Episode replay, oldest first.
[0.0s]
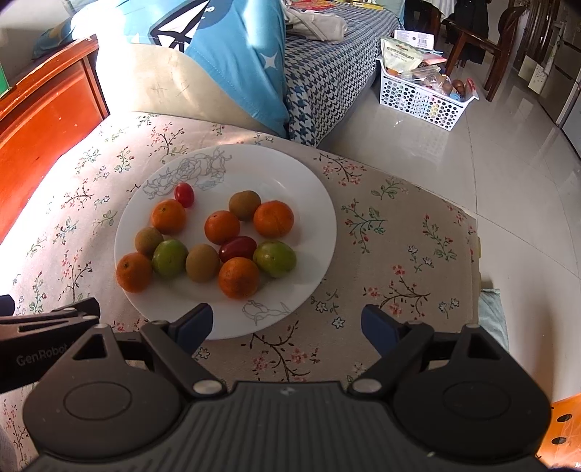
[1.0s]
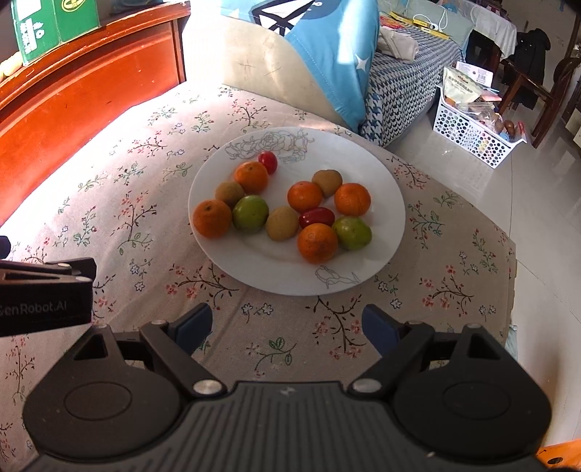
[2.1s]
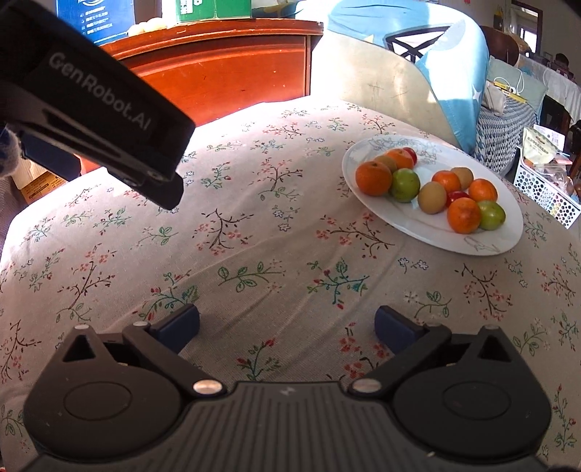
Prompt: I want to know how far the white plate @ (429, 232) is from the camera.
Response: Around 19.3 centimetres.

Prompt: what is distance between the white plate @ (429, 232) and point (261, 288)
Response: Looks like 13.5 centimetres.

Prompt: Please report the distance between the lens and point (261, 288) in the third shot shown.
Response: Roughly 17.2 centimetres.

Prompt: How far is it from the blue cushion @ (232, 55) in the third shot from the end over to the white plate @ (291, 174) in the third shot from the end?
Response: Just about 15.0 centimetres.

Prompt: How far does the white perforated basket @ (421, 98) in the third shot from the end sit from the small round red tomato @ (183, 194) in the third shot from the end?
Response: The distance is about 105.4 centimetres.

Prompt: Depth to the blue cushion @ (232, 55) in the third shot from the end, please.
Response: 23.3 centimetres from the camera.

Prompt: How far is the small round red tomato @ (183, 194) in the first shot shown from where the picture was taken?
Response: The small round red tomato @ (183, 194) in the first shot shown sits about 24.1 centimetres away.

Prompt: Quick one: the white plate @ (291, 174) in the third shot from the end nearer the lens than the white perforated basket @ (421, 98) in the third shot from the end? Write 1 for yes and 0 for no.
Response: 1

